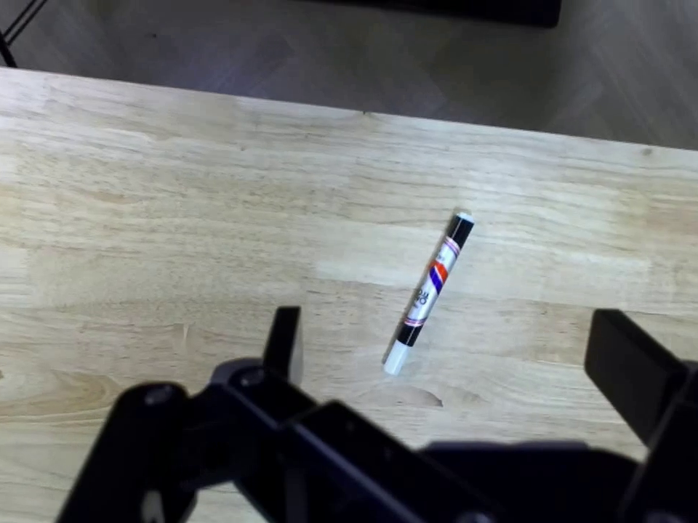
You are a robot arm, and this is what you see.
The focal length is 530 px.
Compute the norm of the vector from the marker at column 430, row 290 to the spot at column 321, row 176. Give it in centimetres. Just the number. 12.7
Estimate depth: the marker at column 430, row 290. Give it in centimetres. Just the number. 43.0
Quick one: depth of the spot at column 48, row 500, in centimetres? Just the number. 46.3
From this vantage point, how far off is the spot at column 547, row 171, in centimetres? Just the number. 43.3
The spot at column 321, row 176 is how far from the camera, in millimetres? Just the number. 428
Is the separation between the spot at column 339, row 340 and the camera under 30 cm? No
